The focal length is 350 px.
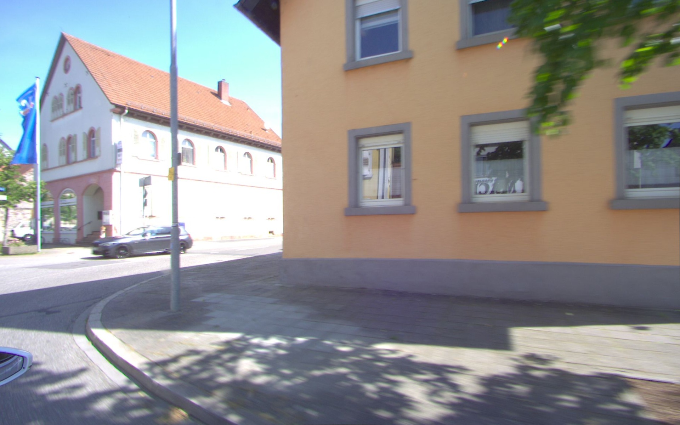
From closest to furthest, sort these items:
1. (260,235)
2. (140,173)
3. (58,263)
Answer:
(58,263)
(140,173)
(260,235)

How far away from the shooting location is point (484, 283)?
600cm

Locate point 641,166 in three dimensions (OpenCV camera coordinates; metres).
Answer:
(4.74, -0.79, 5.47)

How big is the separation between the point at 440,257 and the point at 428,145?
1.99 metres

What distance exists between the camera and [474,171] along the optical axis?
249 inches

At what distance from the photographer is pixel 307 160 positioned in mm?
7314

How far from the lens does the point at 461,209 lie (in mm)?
6124

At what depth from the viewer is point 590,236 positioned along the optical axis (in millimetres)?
5503

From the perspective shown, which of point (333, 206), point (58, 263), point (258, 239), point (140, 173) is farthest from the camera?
point (258, 239)

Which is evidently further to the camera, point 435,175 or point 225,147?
point 225,147

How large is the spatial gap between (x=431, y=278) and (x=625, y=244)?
9.75 ft

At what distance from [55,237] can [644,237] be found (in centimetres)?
3358

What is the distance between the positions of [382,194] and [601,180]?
360 centimetres

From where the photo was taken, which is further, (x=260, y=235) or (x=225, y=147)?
(x=260, y=235)

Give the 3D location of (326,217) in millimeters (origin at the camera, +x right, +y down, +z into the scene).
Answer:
(-288, -26, 7154)

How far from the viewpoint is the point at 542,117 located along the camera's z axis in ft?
10.3

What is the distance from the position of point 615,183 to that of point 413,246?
10.7 feet

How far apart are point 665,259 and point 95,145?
28.4 m

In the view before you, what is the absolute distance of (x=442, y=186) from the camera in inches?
248

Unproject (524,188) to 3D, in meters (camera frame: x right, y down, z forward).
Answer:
(3.21, -0.50, 6.06)

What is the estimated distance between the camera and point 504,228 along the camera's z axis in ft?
19.5

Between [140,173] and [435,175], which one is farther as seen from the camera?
[140,173]

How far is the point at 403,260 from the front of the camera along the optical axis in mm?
6504
